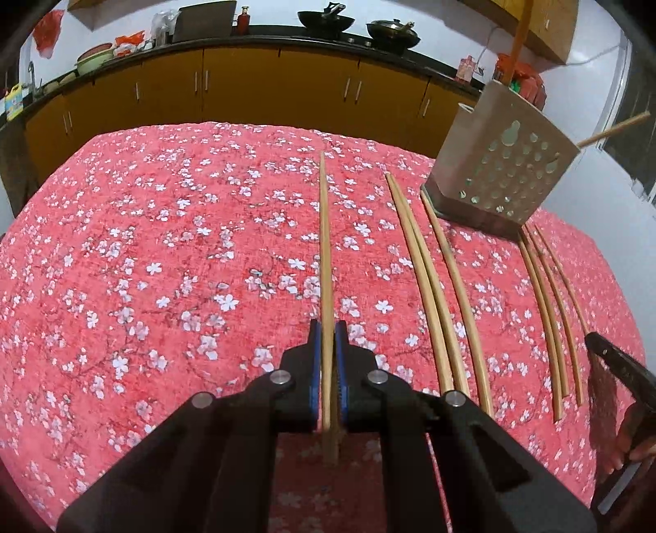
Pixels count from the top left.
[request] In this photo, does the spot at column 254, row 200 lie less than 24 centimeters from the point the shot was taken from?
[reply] Yes
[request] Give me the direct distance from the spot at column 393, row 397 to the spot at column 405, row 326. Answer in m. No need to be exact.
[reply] I get 0.08 meters.
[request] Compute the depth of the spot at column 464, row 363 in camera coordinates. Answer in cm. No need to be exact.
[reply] Depth: 13 centimeters.
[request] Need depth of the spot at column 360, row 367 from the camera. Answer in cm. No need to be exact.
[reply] Around 8 centimeters.
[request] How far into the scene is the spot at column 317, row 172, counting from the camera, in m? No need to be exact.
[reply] I'd estimate 0.23 meters.
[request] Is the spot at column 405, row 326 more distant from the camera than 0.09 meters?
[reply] Yes
